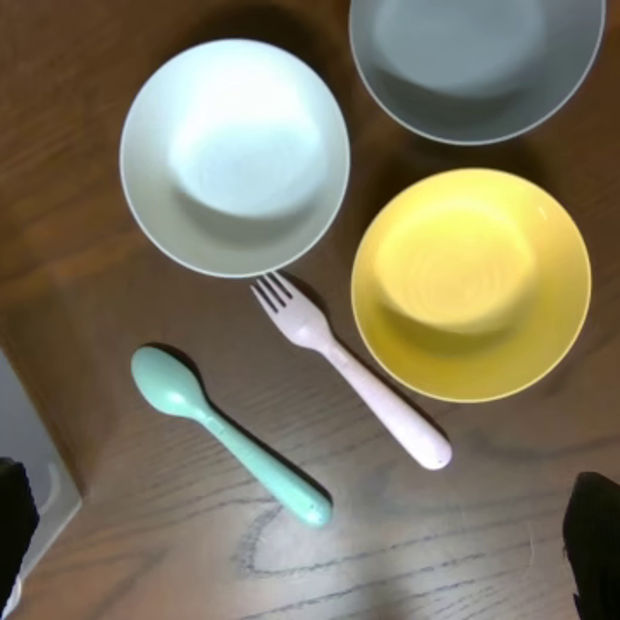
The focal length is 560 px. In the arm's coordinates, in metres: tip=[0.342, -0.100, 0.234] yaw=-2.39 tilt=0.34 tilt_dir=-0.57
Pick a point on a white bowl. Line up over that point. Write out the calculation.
White bowl: at (233, 140)
Spot straight below the gripper: (329, 327)
Gap right in the image ≈ -0.057 m
Gap up in the image ≈ 0.109 m
Image right, in the arm's axes = (cos(yaw), sin(yaw)) = (cos(-2.39), sin(-2.39)) = (-0.731, -0.683)
Image up, in the arm's axes = (-sin(yaw), cos(yaw)) = (0.683, -0.731)
Move = gap right × image right + gap up × image up = -0.057 × (-0.731, -0.683) + 0.109 × (0.683, -0.731) = (0.116, -0.041) m
New position = tip + move = (0.342, -0.100) + (0.116, -0.041) = (0.458, -0.141) m
Length of the move = √(0.116² + (-0.041)²) = 0.123 m
Lined up to begin with (within 0.02 m)? 0.123 ≥ 0.02, so no
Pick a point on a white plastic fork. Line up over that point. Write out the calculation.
White plastic fork: at (290, 309)
Spot straight below the gripper: (329, 327)
Gap right in the image ≈ -0.023 m
Gap up in the image ≈ 0.011 m
Image right, in the arm's axes = (cos(yaw), sin(yaw)) = (cos(-2.39), sin(-2.39)) = (-0.731, -0.683)
Image up, in the arm's axes = (-sin(yaw), cos(yaw)) = (0.683, -0.731)
Move = gap right × image right + gap up × image up = -0.023 × (-0.731, -0.683) + 0.011 × (0.683, -0.731) = (0.024, 0.008) m
New position = tip + move = (0.342, -0.100) + (0.024, 0.008) = (0.366, -0.092) m
Length of the move = √(0.024² + 0.008²) = 0.025 m
Lined up to begin with (within 0.02 m)? 0.025 ≥ 0.02, so no
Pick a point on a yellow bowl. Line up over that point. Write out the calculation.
Yellow bowl: at (471, 286)
Spot straight below the gripper: (329, 327)
Gap right in the image ≈ 0.082 m
Gap up in the image ≈ 0.025 m
Image right, in the arm's axes = (cos(yaw), sin(yaw)) = (cos(-2.39), sin(-2.39)) = (-0.731, -0.683)
Image up, in the arm's axes = (-sin(yaw), cos(yaw)) = (0.683, -0.731)
Move = gap right × image right + gap up × image up = 0.082 × (-0.731, -0.683) + 0.025 × (0.683, -0.731) = (-0.043, -0.074) m
New position = tip + move = (0.342, -0.100) + (-0.043, -0.074) = (0.299, -0.174) m
Length of the move = √((-0.043)² + (-0.074)²) = 0.086 m
Lined up to begin with (within 0.02 m)? 0.086 ≥ 0.02, so no
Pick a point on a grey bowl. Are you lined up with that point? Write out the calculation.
Grey bowl: at (474, 66)
Spot straight below the gripper: (329, 327)
Gap right in the image ≈ 0.079 m
Gap up in the image ≈ 0.148 m
Image right, in the arm's axes = (cos(yaw), sin(yaw)) = (cos(-2.39), sin(-2.39)) = (-0.731, -0.683)
Image up, in the arm's axes = (-sin(yaw), cos(yaw)) = (0.683, -0.731)
Move = gap right × image right + gap up × image up = 0.079 × (-0.731, -0.683) + 0.148 × (0.683, -0.731) = (0.043, -0.162) m
New position = tip + move = (0.342, -0.100) + (0.043, -0.162) = (0.385, -0.262) m
Length of the move = √(0.043² + (-0.162)²) = 0.168 m
Lined up (within 0.02 m)? 0.168 ≥ 0.02, so no
